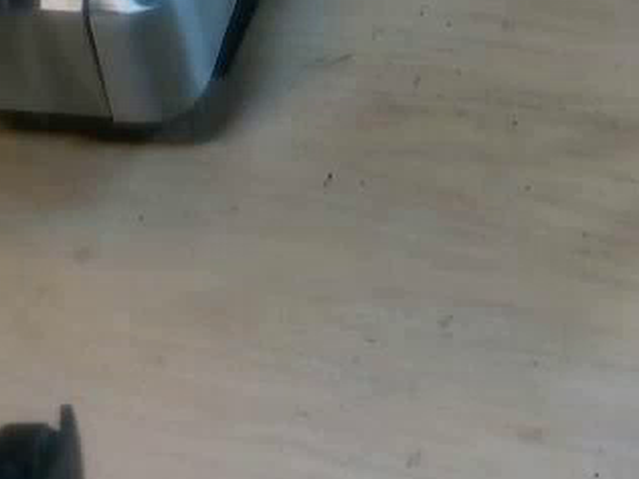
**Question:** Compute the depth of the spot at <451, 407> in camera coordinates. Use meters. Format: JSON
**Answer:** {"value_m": 0.301}

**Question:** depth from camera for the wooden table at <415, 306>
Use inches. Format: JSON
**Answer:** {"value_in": 12.5}

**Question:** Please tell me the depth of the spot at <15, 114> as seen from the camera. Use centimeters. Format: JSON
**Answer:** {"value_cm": 38.2}

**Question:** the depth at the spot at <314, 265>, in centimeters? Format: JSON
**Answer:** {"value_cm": 33.1}

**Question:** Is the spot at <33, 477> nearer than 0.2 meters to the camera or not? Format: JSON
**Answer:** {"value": true}

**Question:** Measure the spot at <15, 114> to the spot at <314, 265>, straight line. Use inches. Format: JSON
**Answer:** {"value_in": 4.5}

